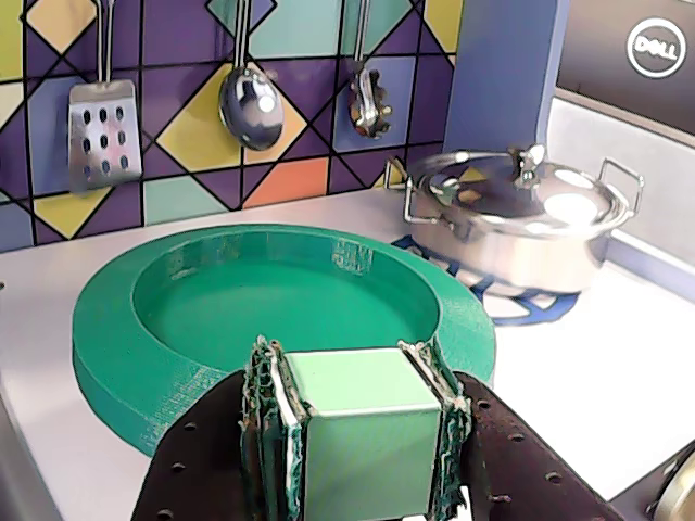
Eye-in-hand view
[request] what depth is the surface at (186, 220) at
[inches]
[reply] Maybe 14.7 inches.
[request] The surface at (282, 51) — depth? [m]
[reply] Around 0.365 meters.
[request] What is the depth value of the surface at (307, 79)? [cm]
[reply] Its depth is about 38.2 centimeters.
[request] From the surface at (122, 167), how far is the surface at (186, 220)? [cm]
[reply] It comes to 6.2 centimeters.
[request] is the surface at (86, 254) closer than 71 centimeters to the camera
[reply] Yep
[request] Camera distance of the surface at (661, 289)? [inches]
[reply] Close to 13.6 inches.
